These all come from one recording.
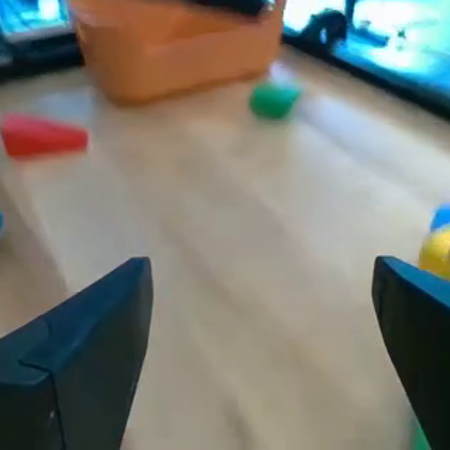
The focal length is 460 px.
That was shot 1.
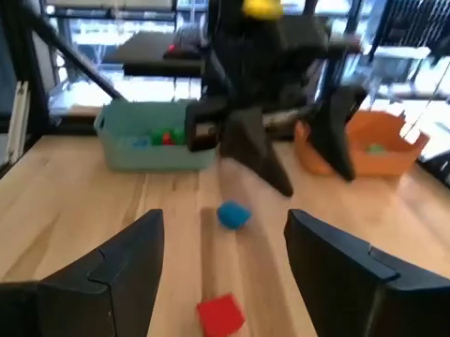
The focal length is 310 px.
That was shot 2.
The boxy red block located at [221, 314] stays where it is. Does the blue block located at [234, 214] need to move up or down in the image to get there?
down

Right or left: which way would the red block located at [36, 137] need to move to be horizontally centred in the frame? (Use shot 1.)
right

